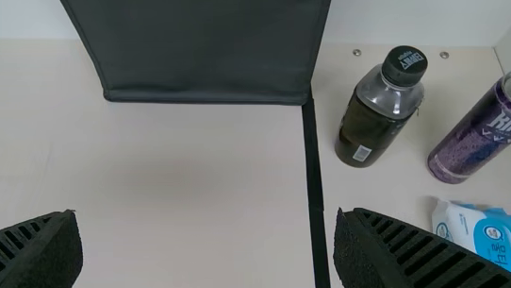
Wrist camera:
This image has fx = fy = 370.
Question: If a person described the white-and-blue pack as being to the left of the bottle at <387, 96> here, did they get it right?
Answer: no

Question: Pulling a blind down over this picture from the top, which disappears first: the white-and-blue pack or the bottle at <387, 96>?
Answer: the bottle

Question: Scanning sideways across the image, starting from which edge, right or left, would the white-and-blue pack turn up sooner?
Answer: right

